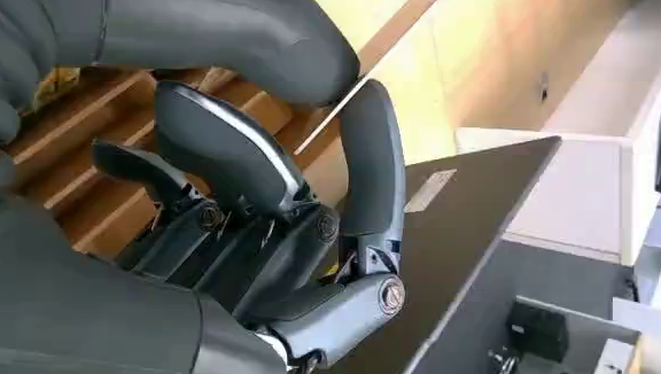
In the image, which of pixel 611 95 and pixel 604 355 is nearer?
pixel 611 95

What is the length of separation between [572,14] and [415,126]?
0.614 meters

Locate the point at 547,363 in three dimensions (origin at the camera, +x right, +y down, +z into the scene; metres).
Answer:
(1.280, 1.037, 2.824)

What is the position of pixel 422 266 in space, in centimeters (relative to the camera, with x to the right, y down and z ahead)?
(6.7, 5.7, 35.3)

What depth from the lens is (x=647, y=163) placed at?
659 mm

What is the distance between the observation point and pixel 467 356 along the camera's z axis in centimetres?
263.6

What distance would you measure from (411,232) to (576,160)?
0.368 metres

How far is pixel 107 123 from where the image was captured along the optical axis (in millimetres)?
327

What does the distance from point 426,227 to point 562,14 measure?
2.696 feet

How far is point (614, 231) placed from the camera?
2.212ft

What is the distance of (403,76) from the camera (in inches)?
24.81

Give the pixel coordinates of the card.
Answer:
(391,36)

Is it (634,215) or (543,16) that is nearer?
(634,215)

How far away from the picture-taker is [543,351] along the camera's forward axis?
9.374 ft

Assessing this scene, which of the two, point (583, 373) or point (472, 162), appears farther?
point (583, 373)

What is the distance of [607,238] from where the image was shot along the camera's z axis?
0.688 metres

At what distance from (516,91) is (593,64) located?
1.395 feet

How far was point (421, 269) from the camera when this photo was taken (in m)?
0.351
